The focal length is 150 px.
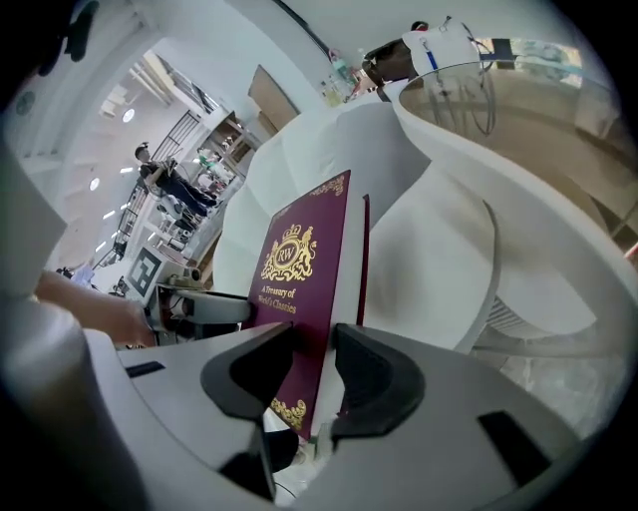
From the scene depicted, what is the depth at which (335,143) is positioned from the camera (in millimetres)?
314

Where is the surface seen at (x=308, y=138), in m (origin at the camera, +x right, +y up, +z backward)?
(-0.020, 0.318, -0.365)

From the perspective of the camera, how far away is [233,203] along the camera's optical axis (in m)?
0.62

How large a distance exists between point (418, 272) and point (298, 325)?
140mm

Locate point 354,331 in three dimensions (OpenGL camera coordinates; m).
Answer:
(0.024, -0.050, -0.086)

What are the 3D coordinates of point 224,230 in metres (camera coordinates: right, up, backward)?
(-0.425, 0.101, -0.640)

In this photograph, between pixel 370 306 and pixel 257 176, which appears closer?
pixel 370 306

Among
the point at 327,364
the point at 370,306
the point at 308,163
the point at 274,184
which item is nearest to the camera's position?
the point at 327,364

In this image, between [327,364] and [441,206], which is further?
[441,206]

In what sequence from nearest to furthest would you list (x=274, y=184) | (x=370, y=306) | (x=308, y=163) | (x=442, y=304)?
(x=442, y=304) < (x=370, y=306) < (x=308, y=163) < (x=274, y=184)

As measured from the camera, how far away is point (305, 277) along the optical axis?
11.7 cm

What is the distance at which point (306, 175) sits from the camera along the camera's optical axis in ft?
1.38

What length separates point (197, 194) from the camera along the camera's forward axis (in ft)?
7.04

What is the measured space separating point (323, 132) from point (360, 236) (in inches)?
13.98

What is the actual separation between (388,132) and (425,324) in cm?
27.9

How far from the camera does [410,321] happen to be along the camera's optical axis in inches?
5.50

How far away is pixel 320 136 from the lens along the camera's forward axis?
0.34 meters

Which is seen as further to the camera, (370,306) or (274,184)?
(274,184)

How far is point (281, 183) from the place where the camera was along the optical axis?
501mm

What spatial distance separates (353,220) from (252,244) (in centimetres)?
57.8

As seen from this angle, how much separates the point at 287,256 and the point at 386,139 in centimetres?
24.5

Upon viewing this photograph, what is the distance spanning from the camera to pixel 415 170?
0.17 m

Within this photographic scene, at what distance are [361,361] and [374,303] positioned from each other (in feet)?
0.36
